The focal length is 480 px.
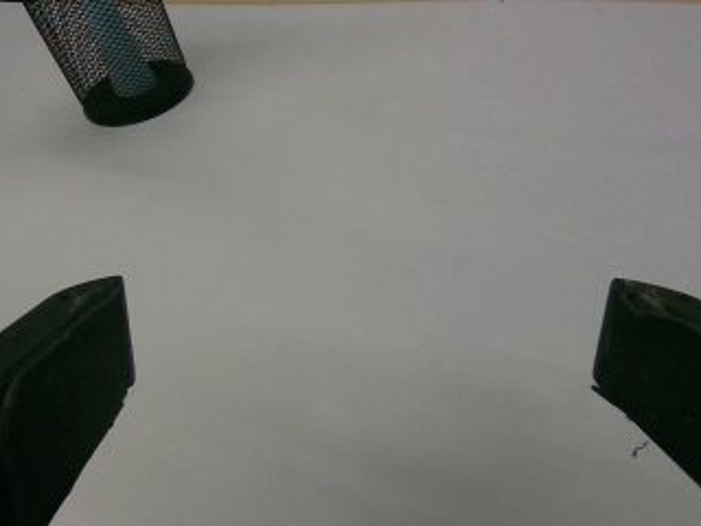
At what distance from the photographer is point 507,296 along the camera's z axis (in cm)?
19.5

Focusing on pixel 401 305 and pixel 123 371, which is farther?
pixel 401 305

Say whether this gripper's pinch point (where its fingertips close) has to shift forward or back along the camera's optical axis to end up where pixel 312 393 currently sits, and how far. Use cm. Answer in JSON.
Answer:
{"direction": "forward", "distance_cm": 6.3}

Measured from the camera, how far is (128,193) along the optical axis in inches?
10.51

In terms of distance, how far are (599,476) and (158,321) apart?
174 millimetres

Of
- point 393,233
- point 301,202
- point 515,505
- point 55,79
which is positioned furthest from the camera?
point 55,79

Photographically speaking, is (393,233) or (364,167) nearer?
(393,233)

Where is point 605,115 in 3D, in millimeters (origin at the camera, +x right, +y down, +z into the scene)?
(137, -80, 265)

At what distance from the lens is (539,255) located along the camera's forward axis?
0.208 metres

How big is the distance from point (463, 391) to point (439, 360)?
0.014 meters

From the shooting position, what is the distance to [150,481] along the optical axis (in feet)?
0.523

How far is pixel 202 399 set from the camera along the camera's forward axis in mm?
178

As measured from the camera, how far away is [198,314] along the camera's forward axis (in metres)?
0.205

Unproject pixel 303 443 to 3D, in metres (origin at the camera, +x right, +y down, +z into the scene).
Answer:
(-0.016, 0.062, 0.164)

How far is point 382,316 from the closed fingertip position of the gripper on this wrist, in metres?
0.085

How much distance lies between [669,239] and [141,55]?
0.306m

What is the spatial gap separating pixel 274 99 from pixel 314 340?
19.3 cm

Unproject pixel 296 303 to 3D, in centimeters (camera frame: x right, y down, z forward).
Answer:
(-2.3, 1.7, 20.4)

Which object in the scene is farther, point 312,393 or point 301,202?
point 301,202

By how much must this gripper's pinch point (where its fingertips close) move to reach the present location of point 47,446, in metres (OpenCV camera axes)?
(-0.041, 0.018, -0.053)

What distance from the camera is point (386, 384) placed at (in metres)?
0.175

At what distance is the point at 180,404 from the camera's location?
178 millimetres

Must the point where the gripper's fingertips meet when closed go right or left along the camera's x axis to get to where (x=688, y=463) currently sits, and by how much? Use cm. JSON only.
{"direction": "right", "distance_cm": 4.9}

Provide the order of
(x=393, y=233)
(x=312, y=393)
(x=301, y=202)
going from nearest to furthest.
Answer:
(x=312, y=393)
(x=393, y=233)
(x=301, y=202)

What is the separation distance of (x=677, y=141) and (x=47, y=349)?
0.282 m

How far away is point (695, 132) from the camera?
24.8 cm
